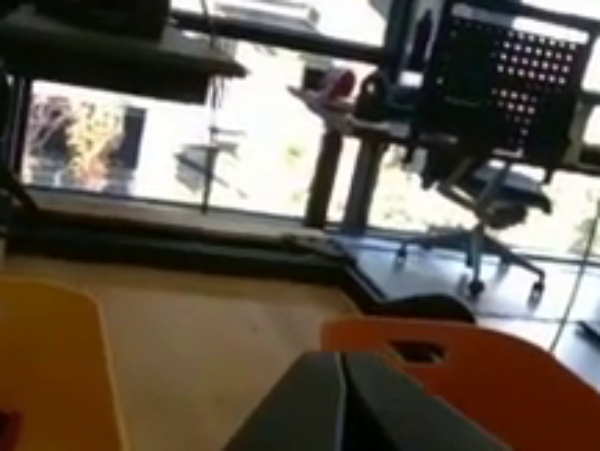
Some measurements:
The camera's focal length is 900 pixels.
camera depth of the spot at (258, 181) - 3.85 meters.
the spot at (454, 106) distance from lens - 2.60 meters.
the spot at (233, 153) camera distance - 3.78 meters.
the spot at (465, 408) to the spot at (526, 67) straight line - 2.20 meters.
farther from viewpoint the spot at (48, 330) vs the spot at (341, 103) - The spot at (341, 103).
depth to the spot at (526, 67) - 2.61 meters.
3D dist the spot at (258, 181) to the spot at (341, 103) - 1.14 meters.
